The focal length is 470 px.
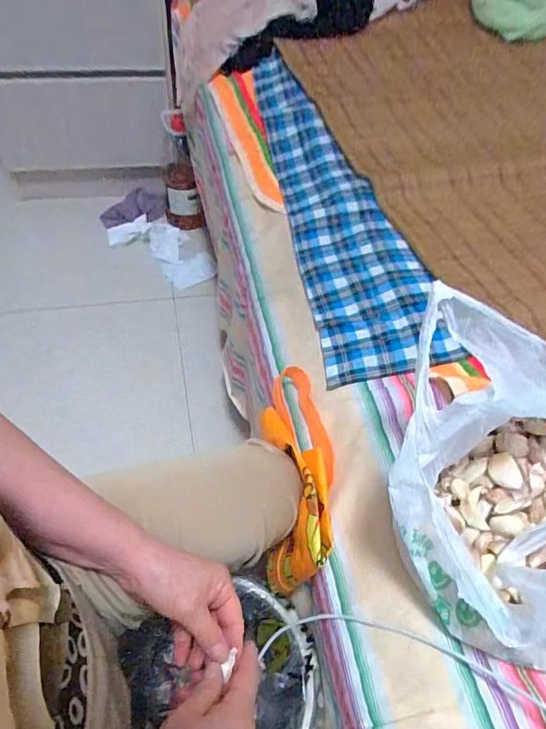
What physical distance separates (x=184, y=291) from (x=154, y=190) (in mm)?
370

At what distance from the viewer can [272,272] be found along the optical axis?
2.280 ft

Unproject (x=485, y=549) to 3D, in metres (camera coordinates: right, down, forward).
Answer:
(0.175, 0.157, 0.372)

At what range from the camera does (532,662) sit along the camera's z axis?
1.052 ft

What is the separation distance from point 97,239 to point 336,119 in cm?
87.5

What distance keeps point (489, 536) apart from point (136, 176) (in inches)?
59.04

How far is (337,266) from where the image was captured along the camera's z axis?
0.64 meters

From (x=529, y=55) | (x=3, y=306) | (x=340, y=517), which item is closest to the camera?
(x=340, y=517)

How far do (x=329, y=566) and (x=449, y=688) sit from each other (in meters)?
0.14

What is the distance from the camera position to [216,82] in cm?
112.0

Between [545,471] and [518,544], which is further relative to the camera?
[545,471]

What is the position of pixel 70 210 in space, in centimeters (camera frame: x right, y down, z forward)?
(-63.5, -43.3, 161.4)

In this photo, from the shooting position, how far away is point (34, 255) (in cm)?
147.5

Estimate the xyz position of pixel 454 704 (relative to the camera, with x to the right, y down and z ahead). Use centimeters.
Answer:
(14.1, 26.2, 31.5)

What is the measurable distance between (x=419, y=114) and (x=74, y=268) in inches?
38.09

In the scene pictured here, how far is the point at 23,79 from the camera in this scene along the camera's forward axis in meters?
1.65

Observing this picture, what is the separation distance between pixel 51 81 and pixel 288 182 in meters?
1.23

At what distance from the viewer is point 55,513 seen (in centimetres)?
32.8

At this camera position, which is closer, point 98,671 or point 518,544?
point 98,671

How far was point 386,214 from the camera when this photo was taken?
2.335 ft

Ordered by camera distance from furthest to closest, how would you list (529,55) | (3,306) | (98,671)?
(3,306) > (529,55) > (98,671)

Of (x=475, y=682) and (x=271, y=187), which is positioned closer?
(x=475, y=682)

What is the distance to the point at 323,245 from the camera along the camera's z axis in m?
0.68
